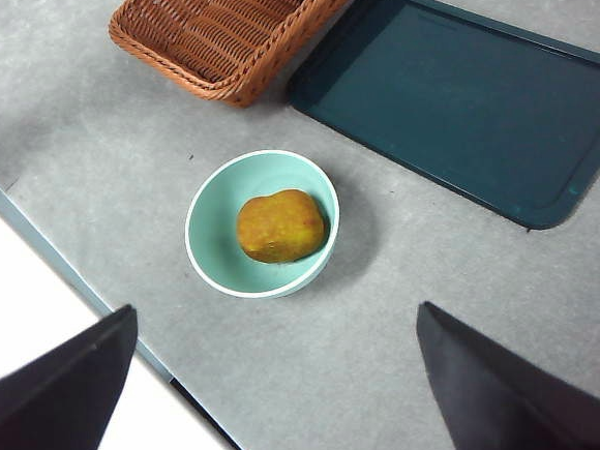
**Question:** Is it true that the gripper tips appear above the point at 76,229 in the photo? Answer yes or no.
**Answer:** No.

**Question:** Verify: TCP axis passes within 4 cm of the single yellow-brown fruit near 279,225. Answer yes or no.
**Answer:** no

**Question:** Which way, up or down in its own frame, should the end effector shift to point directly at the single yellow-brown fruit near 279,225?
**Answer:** Move down.

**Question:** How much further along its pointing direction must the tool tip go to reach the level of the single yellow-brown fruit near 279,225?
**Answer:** That'd be 21.7 cm.

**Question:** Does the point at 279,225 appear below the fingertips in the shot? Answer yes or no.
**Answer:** No.

